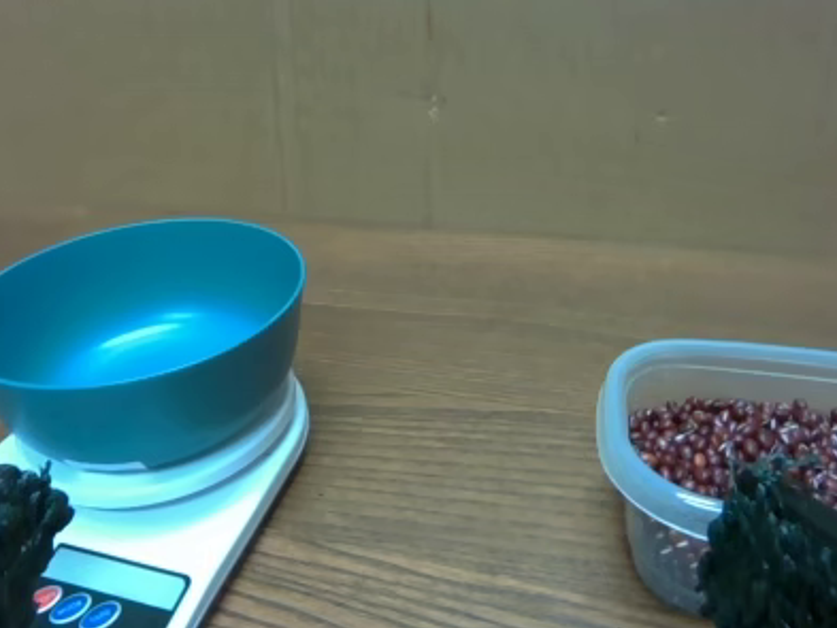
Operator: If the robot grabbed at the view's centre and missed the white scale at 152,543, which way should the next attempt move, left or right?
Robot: left
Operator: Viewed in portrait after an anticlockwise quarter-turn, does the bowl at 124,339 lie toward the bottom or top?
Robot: bottom
